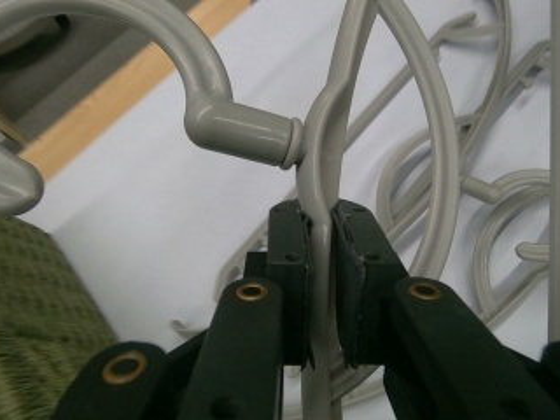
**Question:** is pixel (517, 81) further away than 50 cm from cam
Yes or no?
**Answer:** no

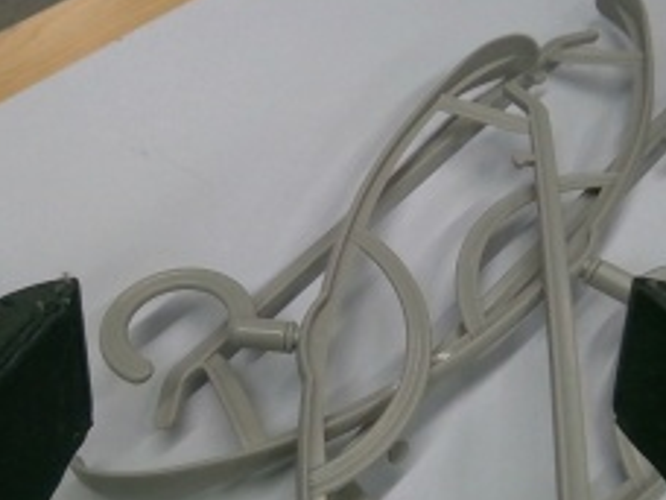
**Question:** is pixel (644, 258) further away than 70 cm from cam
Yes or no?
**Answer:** no

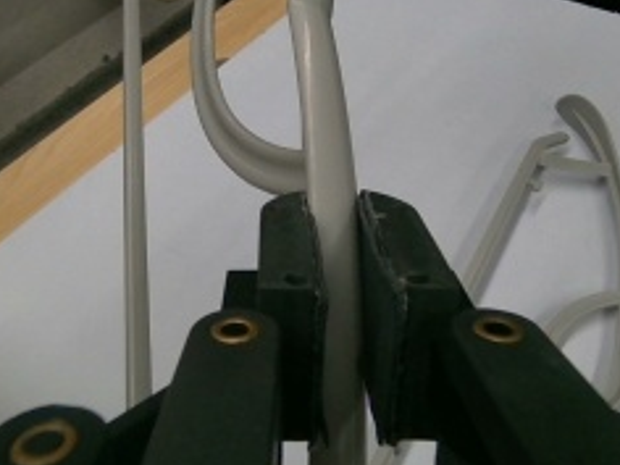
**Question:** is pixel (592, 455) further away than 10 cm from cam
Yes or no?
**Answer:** no

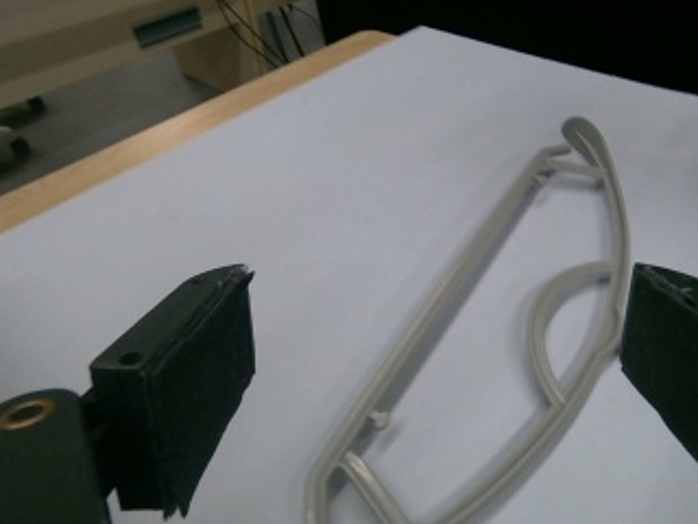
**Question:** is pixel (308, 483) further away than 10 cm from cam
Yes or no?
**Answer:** yes

